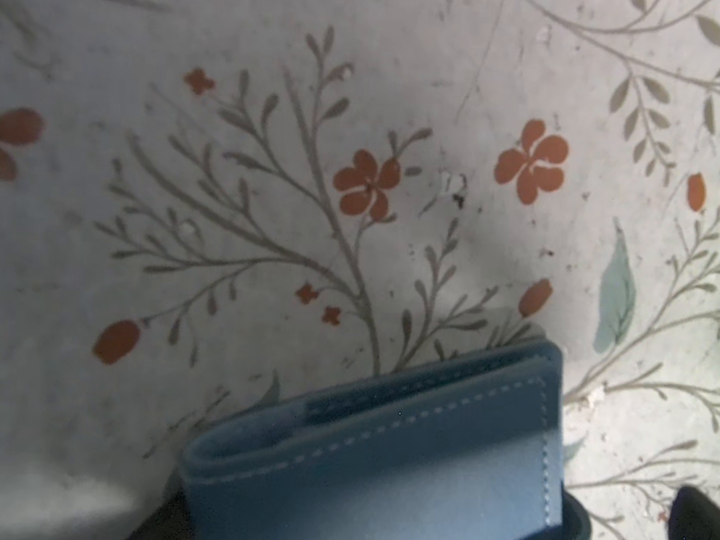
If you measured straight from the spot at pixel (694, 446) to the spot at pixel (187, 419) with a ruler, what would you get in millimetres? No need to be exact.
138 millimetres
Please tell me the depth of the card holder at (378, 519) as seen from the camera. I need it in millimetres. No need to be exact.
98 millimetres
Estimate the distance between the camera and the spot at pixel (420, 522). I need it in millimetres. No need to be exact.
100 millimetres
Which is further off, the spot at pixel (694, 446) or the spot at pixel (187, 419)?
the spot at pixel (694, 446)
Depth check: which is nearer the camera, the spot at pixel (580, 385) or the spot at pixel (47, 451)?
the spot at pixel (47, 451)
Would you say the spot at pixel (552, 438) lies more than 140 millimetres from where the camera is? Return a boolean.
false
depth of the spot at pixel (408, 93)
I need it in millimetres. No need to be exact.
89 millimetres
